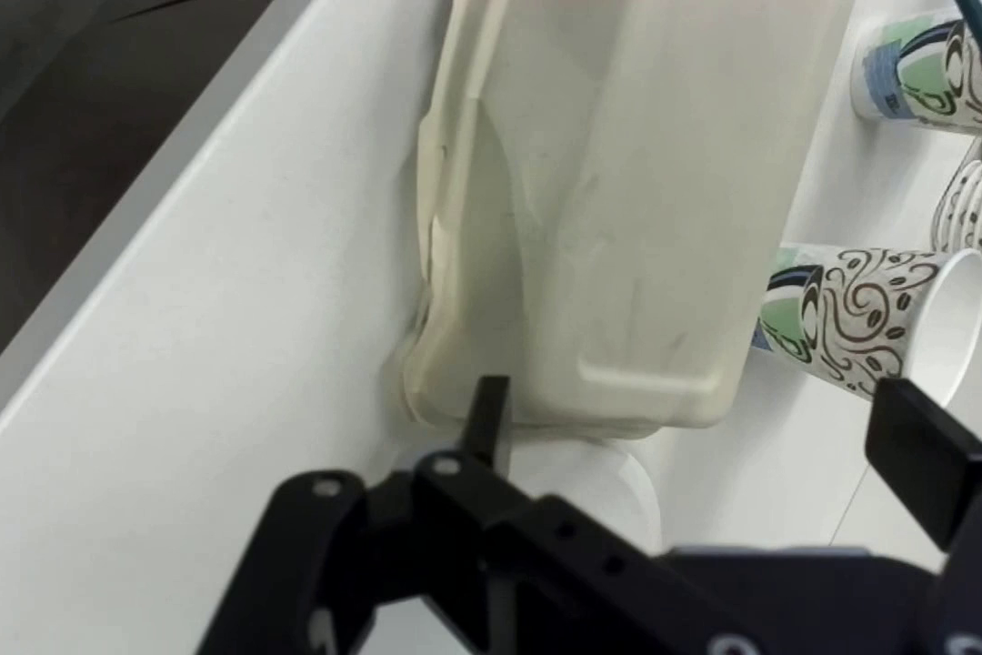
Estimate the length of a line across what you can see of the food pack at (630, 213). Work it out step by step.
Real size ≈ 13.5 cm
Edge pixels: (417, 198), (785, 224)
Size in pixels = √((785 − 417)² + (224 − 198)²) = 369 px
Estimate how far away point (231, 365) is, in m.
0.21
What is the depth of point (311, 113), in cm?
20.3
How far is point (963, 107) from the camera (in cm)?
37.0
